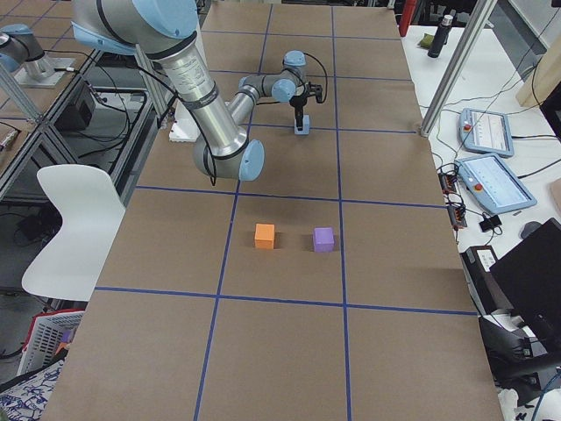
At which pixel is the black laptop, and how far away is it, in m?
(529, 275), 0.866 m
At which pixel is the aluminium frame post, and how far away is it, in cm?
(480, 16), 102.0 cm
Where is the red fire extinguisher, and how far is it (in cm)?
(408, 13), 199.3 cm
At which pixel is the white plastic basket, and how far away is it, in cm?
(43, 338), 161.0 cm
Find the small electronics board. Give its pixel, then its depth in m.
(455, 204), 1.298 m
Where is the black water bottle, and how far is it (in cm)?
(441, 38), 190.8 cm
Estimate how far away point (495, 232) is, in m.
1.26
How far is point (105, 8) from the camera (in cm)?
59.5
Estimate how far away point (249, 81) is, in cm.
117.5
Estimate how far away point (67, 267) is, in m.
1.49
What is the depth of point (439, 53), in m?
1.97
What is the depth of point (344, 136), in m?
1.44
